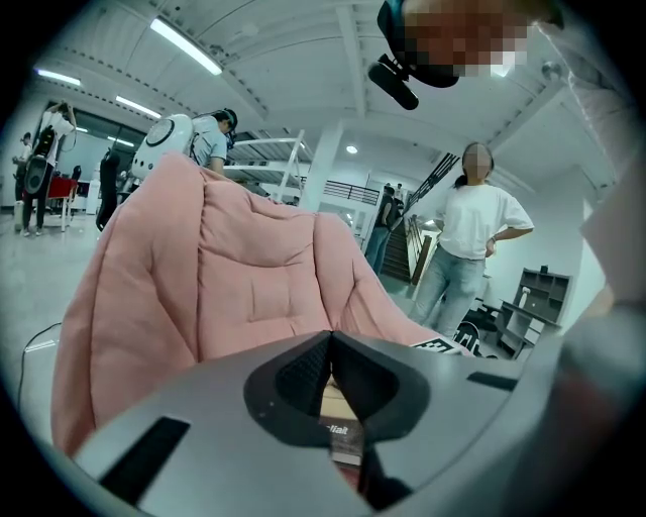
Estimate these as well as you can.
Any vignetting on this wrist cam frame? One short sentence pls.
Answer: Yes, the corners are dark, as with a fisheye lens.
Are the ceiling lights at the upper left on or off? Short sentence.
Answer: The ceiling lights there are on.
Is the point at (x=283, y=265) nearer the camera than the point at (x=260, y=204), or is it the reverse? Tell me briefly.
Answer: Going with the point at (x=260, y=204).
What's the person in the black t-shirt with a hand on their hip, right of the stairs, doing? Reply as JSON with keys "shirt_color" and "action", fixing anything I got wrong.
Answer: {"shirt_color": "white", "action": "standing with a hand on the hip"}
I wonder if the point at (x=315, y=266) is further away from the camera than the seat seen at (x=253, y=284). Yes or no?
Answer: yes
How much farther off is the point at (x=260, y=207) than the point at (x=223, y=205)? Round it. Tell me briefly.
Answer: by 7cm
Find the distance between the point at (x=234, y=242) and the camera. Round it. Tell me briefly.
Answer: About 32cm.
